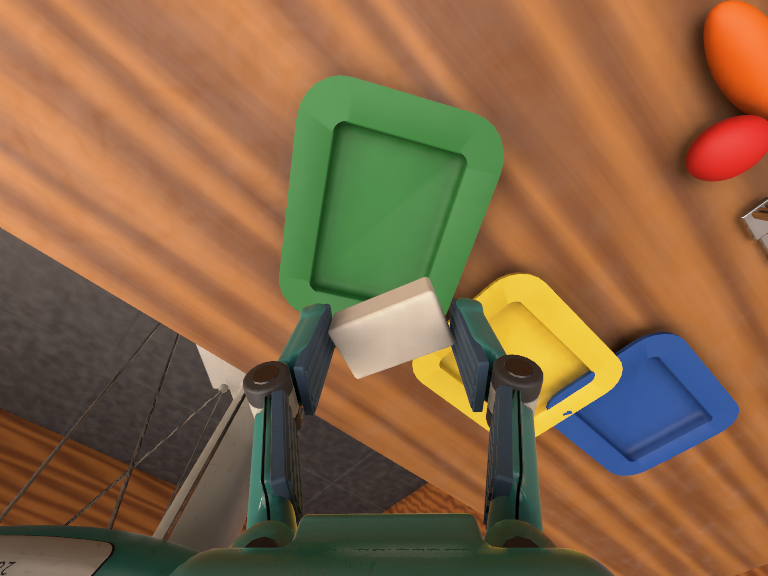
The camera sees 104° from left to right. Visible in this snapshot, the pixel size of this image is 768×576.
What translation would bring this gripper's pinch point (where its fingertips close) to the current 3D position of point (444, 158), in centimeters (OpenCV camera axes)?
(4.9, -13.4, 12.3)

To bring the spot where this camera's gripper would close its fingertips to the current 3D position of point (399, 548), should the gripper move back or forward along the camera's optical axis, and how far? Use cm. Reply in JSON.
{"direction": "back", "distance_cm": 8.7}

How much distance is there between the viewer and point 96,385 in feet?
4.283

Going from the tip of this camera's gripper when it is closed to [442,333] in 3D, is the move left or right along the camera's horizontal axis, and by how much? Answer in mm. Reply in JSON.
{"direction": "right", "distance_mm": 22}

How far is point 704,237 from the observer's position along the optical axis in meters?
0.293

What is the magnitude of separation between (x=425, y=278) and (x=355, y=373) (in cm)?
5.5

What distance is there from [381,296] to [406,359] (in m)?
0.031

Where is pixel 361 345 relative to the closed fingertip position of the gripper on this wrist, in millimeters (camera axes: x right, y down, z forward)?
(-13, 3, -1)

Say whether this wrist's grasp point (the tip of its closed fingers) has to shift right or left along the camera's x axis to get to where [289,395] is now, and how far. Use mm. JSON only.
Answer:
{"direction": "left", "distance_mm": 35}

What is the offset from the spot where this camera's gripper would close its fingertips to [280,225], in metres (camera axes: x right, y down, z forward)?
(-0.103, -0.082, 0.152)

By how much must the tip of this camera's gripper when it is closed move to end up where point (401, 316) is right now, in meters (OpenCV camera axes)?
(0.004, -0.010, -0.008)

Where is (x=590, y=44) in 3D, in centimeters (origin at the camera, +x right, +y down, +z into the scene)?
(15.8, -18.6, 22.8)

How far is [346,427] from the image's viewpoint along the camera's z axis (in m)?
0.403

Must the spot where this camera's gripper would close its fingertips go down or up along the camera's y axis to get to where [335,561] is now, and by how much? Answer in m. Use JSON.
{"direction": "down", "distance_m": 0.019}

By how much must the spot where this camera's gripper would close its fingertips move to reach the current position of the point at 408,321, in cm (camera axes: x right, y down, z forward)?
(0.7, -0.8, -0.7)

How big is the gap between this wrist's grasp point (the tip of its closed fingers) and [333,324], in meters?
0.027

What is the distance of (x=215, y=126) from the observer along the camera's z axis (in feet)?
0.823

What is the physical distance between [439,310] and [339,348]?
0.048m

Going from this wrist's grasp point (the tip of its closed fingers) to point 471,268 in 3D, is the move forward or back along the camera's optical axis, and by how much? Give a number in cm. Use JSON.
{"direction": "forward", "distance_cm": 17.1}

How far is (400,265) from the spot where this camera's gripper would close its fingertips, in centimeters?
17.1
